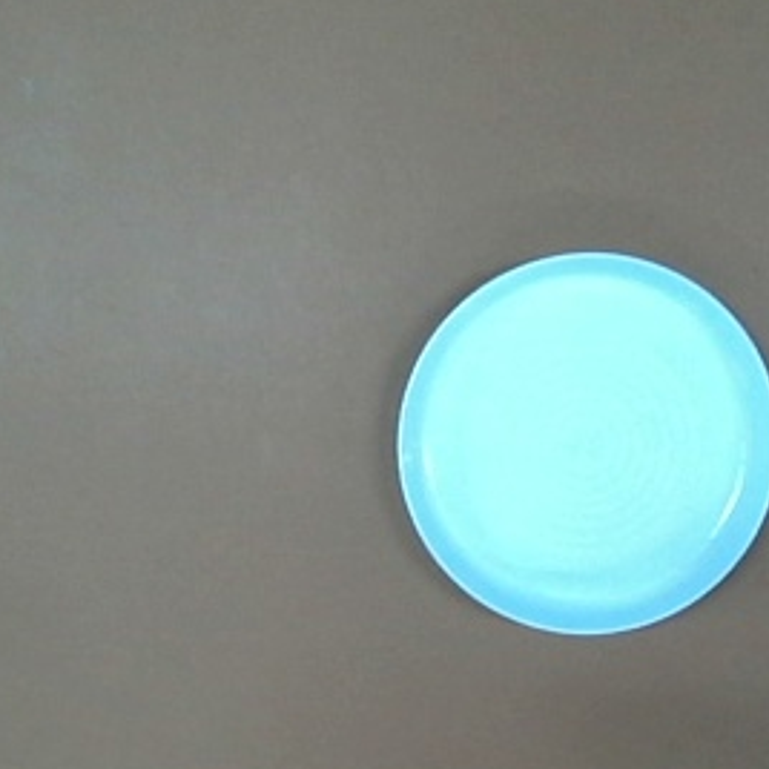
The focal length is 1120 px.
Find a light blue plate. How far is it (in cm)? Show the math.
Location: (589, 408)
Endpoints: (589, 253), (589, 632)
Apparent span = 632 - 253 = 379 px
Real span ≈ 18.6 cm
Depth = focal length × real span / apparent span = 1120 × 18.6 / 379 = 55.0 cm
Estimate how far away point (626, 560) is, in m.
0.562
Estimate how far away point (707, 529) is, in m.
0.556
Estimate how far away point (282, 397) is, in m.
0.562
